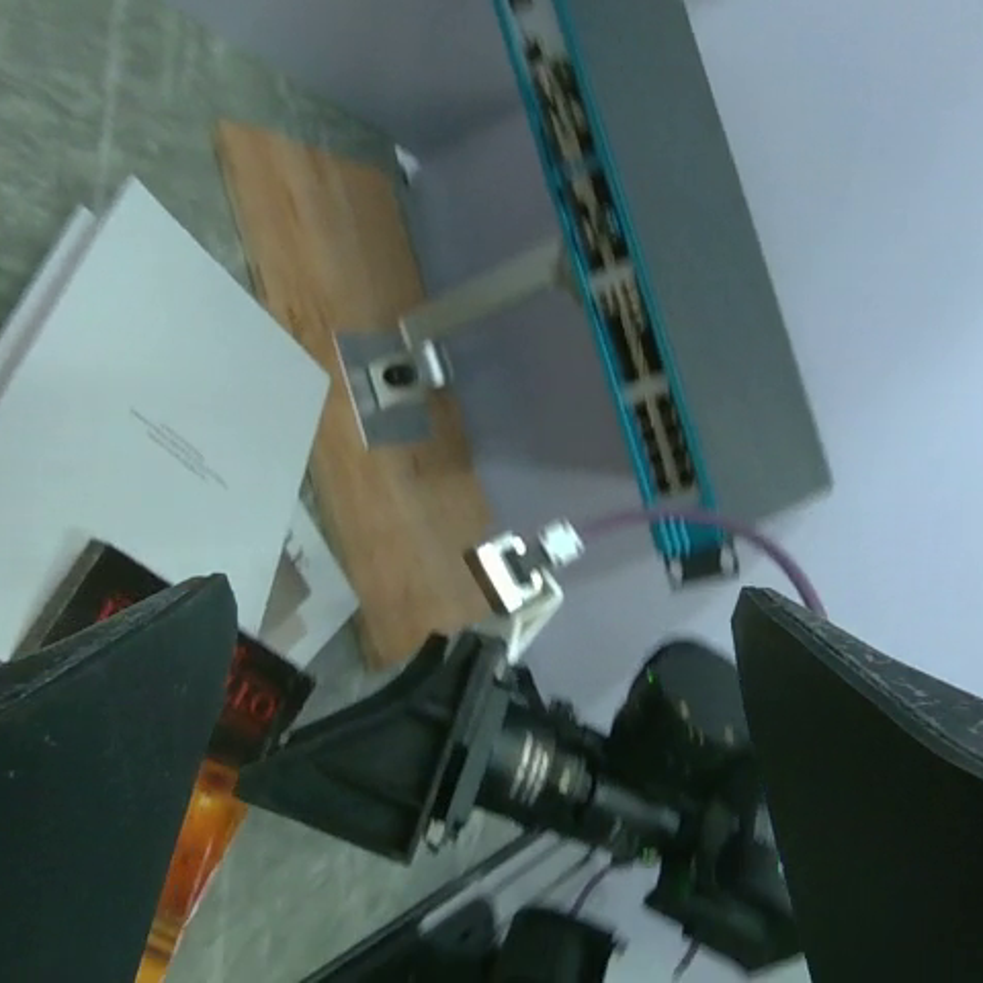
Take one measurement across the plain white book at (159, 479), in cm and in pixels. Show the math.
Real size ~ 16.9 cm
Edge pixels: (7, 390), (282, 552)
Size in pixels = sqrt((282 - 7)**2 + (552 - 390)**2) = 319 px
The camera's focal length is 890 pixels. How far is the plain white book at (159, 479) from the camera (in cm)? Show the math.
Distance from the camera = focal length * real size / size in pixels = 890 * 16.9 / 319 = 47.2 cm
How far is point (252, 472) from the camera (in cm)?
50.9
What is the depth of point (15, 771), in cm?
8.7
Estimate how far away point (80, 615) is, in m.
0.363
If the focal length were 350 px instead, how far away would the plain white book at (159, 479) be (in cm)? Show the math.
Distance from the camera = focal length * real size / size in pixels = 350 * 16.9 / 319 = 18.5 cm
